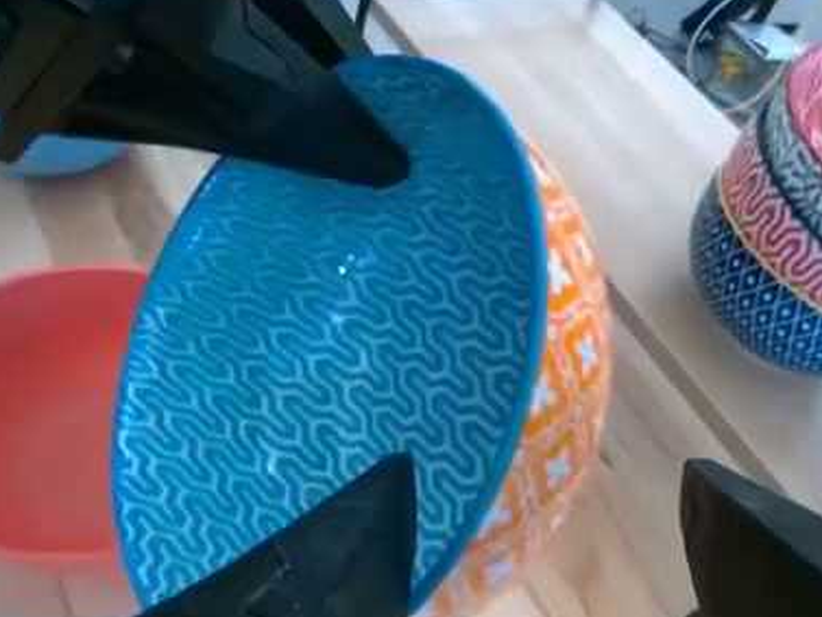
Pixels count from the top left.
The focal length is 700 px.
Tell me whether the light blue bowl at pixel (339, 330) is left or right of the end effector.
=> left
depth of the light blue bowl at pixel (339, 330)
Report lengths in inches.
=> 6.7
